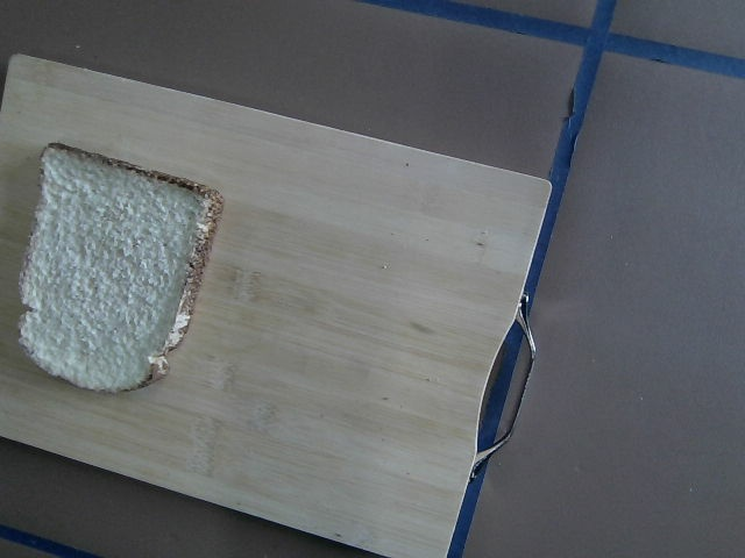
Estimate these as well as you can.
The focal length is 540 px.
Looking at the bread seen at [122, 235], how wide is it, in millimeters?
109mm
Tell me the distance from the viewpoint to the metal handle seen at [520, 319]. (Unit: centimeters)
32.3cm
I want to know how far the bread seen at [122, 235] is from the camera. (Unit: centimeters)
32.6cm
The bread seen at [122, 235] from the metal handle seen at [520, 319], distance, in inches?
9.7in
